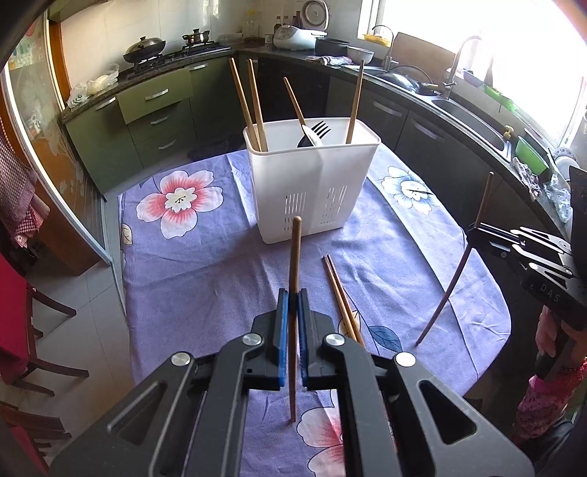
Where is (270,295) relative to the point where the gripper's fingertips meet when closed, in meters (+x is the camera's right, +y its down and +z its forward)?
(-0.026, 0.034, 0.146)

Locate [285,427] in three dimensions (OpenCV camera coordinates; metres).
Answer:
(-0.007, 0.205, 0.186)

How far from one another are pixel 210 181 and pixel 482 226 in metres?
0.415

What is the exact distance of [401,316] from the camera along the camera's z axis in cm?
26.7

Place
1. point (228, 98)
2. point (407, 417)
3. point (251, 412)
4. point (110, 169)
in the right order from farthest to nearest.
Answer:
point (228, 98) > point (110, 169) > point (251, 412) > point (407, 417)

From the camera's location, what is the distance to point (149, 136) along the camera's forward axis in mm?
1214

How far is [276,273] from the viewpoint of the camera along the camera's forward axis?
0.295m

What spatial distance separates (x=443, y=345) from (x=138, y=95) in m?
1.620

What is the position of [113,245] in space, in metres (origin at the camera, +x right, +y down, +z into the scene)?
(-1.122, 0.028, 1.102)

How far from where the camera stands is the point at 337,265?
1.007ft

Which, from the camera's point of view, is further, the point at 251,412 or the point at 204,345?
the point at 204,345

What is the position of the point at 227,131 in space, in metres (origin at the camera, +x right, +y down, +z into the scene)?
(-0.523, -0.893, 1.646)

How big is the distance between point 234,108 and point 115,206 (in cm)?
118.0

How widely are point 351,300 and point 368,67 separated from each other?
117.2cm

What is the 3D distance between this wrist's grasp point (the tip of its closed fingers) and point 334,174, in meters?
0.159

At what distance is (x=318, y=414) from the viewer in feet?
0.643

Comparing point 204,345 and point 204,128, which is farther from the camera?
point 204,128

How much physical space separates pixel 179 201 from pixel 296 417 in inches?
14.67

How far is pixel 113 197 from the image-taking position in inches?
52.28

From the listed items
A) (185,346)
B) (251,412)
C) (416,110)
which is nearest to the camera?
(251,412)

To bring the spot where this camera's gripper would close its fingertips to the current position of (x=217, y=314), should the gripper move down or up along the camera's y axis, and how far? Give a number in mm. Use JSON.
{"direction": "down", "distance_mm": 56}

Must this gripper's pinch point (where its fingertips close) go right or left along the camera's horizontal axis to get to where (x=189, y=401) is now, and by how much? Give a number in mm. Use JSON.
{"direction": "left", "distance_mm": 33}

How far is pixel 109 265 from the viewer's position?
3.345ft

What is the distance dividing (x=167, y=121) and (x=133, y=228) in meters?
1.338

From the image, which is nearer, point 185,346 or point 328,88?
point 185,346

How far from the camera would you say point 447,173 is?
0.624 m

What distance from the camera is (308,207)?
0.273m
